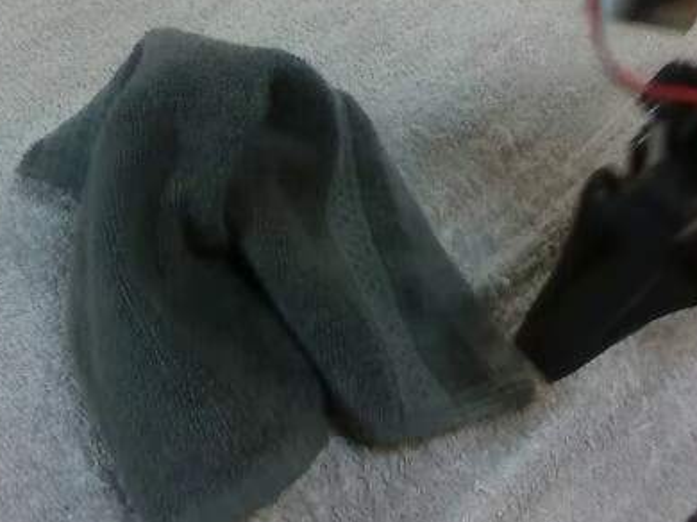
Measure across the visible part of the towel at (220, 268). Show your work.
Real span ~ 14.9 cm
Edges: (70, 333), (407, 188)
Span in pixels = sqrt((407 - 70)**2 + (333 - 188)**2) = 367 px
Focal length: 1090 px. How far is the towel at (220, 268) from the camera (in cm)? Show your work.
Depth = focal length * real span / span in pixels = 1090 * 14.9 / 367 = 44.3 cm
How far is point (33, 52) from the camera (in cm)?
48.0
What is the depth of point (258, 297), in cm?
41.1
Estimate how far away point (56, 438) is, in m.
0.391
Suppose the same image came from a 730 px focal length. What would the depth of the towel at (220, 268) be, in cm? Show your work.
Depth = focal length * real span / span in pixels = 730 * 14.9 / 367 = 29.6 cm
